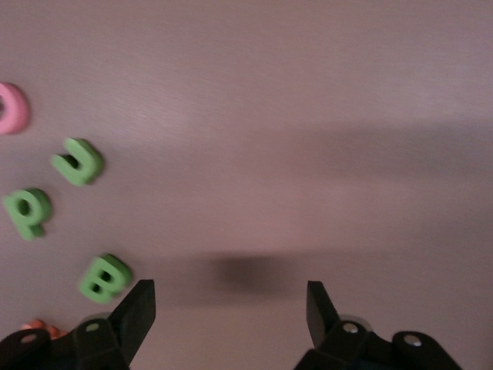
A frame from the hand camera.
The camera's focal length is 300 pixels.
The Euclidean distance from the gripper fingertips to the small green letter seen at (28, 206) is 154 millimeters.
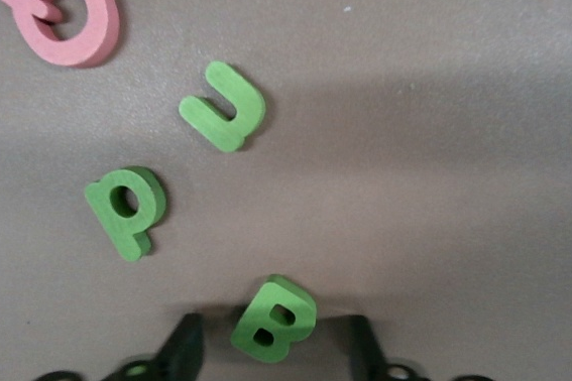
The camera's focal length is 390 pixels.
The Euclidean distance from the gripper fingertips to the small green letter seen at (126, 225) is 78 millimeters.
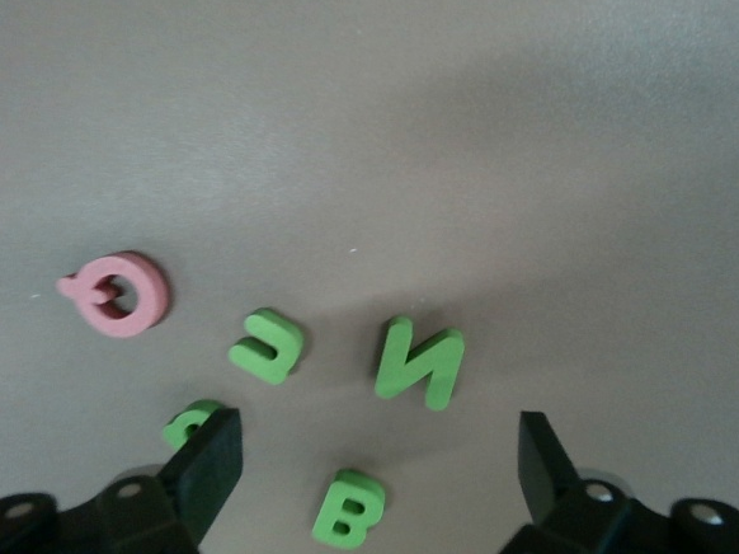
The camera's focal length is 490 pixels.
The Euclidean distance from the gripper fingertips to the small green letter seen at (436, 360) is 39 millimeters.
